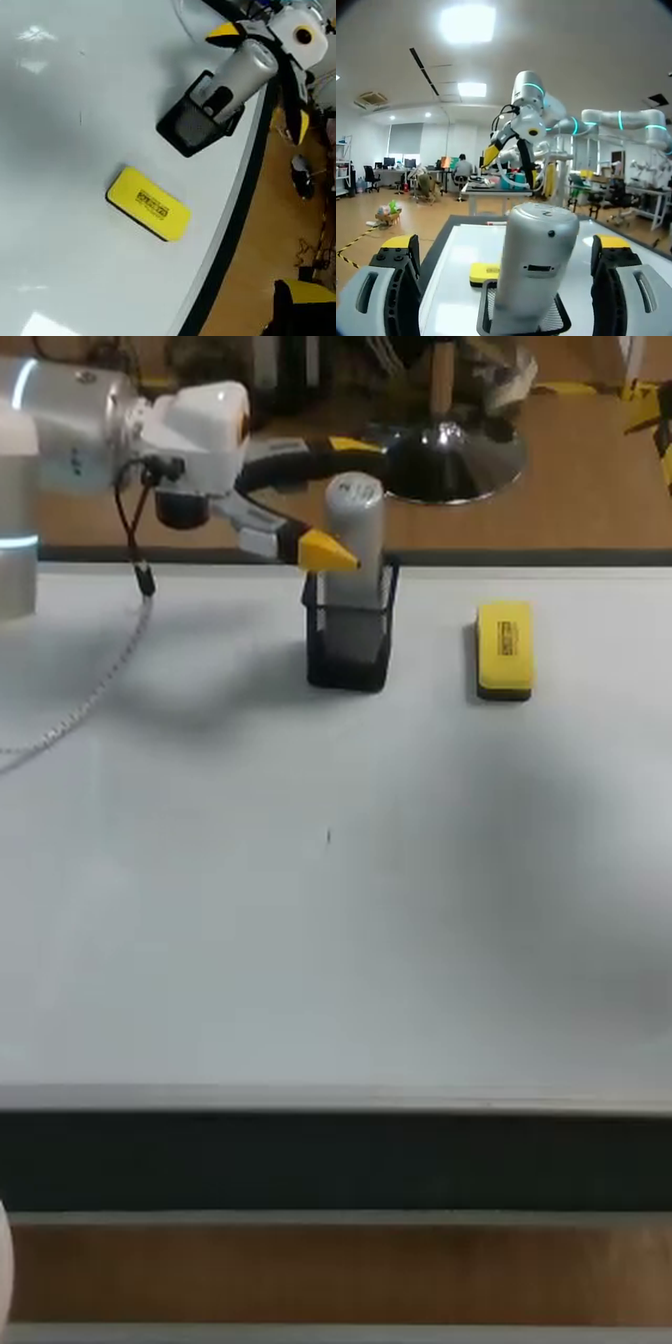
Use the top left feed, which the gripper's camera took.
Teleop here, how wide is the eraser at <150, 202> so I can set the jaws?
About 2 in.
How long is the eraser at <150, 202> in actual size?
About 5 in.
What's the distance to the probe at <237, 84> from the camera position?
About 10 in.
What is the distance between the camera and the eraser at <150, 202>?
About 12 in.
